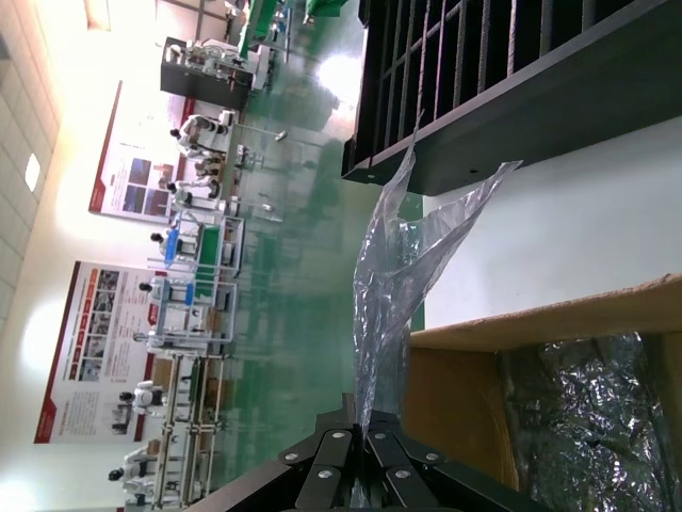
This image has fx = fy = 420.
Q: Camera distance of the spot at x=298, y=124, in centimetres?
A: About 495.5 cm.
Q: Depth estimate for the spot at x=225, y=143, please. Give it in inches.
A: Estimated at 188.2 in.
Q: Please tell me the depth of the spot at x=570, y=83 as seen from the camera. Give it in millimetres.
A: It's 323 mm away.
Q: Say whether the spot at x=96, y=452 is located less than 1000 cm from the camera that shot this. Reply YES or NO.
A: YES
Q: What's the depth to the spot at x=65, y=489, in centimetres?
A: Estimated at 626.8 cm.
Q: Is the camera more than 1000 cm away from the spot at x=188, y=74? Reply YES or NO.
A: NO
